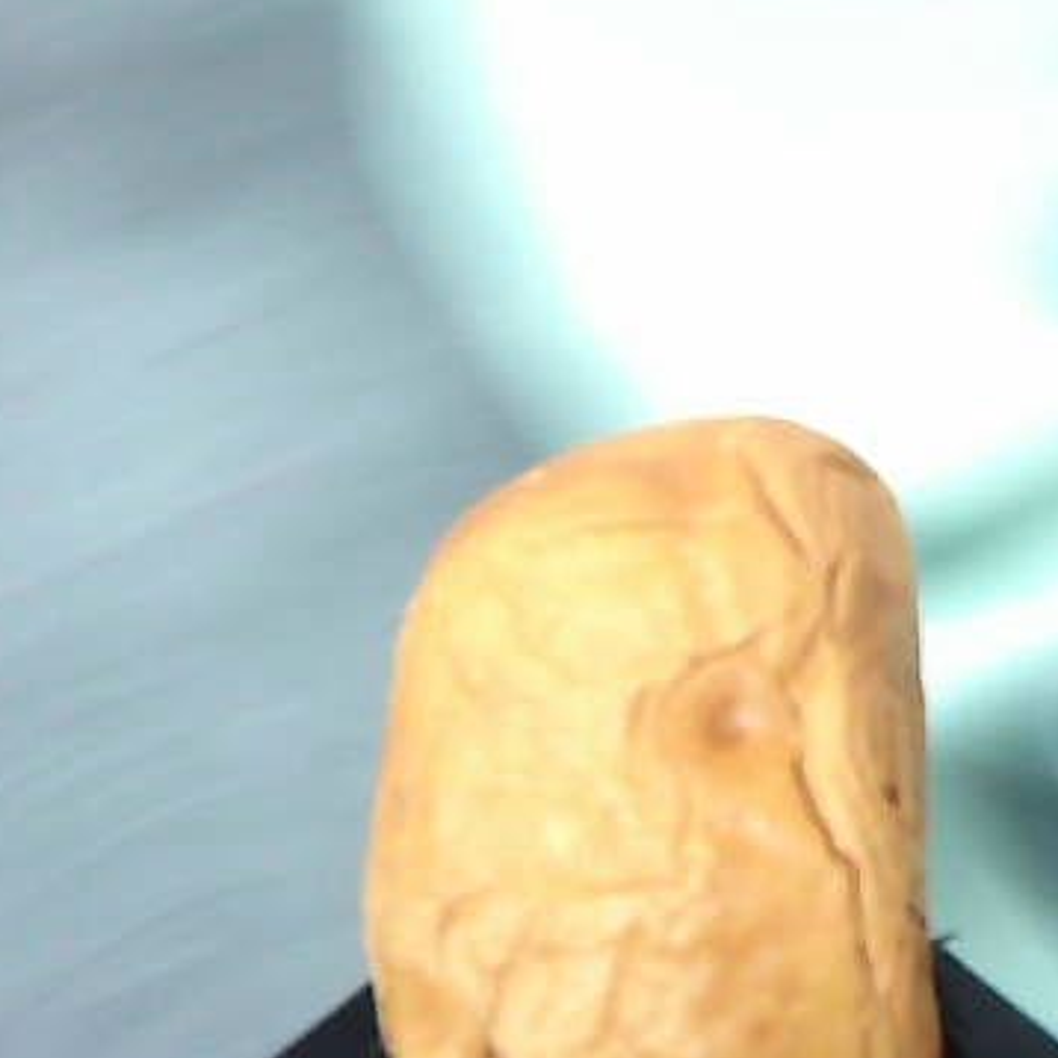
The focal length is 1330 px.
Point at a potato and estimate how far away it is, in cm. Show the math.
Location: (651, 947)
Endpoints: (366, 924), (921, 897)
Apparent size = √((921 - 366)² + (924 - 897)²) = 556 px
True size ≈ 4.1 cm
Distance = focal length × true size / apparent size = 1330 × 4.1 / 556 = 9.8 cm
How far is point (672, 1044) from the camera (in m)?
0.089
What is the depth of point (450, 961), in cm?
9.4
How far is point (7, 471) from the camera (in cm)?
29.5
